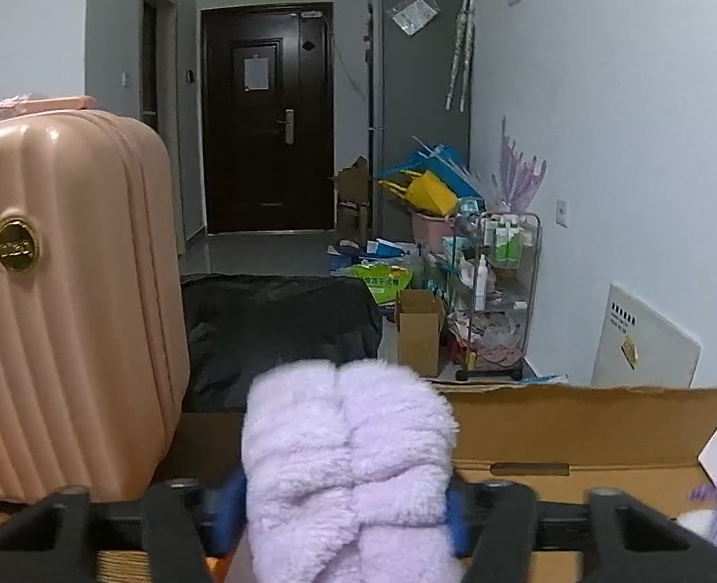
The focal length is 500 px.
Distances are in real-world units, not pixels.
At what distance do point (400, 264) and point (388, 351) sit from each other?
624 mm

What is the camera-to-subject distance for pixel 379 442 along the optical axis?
0.117 meters

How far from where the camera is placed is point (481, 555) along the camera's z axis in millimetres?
73

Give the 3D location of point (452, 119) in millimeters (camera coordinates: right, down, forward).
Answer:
(518, -952, 2633)

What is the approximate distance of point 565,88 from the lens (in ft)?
4.929

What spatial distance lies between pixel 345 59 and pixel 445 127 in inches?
73.77

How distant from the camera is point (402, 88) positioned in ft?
8.408

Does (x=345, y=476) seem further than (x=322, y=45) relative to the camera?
No

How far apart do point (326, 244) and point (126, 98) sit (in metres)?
2.053

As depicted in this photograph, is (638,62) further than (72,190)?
Yes

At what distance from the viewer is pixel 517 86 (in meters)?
1.933

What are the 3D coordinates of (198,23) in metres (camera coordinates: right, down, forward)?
(-1.360, -2.378, 3.804)

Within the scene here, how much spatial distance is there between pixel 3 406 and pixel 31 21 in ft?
8.447

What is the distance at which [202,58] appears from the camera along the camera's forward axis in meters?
3.902

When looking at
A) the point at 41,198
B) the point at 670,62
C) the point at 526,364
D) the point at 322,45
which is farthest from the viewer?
the point at 322,45

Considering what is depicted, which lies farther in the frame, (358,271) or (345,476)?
(358,271)

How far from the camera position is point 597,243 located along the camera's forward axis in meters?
1.368

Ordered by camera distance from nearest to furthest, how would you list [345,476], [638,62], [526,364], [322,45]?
[345,476] → [638,62] → [526,364] → [322,45]

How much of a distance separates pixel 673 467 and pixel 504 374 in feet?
5.501

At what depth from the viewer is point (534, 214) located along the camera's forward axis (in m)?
1.806

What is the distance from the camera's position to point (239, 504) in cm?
10.6

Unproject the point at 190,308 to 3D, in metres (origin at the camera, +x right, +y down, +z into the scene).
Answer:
(-0.368, 0.033, 1.058)

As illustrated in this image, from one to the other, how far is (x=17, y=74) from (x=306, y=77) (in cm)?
259.9
